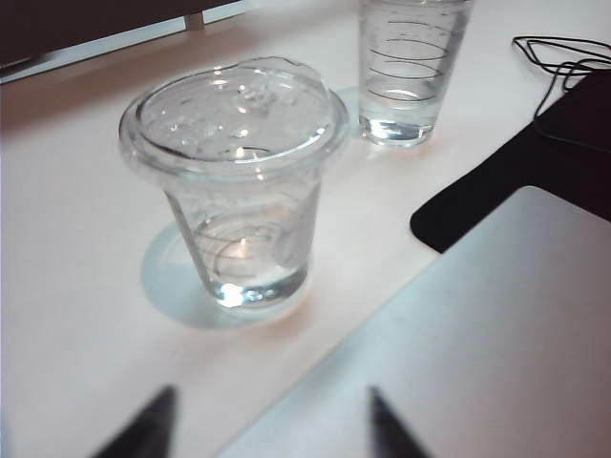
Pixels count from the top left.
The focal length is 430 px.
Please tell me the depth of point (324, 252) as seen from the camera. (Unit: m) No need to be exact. 0.28 m
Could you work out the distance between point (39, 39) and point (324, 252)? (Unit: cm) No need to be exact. 39 cm
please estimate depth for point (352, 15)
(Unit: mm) 624 mm
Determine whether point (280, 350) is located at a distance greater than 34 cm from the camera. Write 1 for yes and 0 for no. 0
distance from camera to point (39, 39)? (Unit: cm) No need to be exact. 44 cm
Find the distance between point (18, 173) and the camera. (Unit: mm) 335 mm
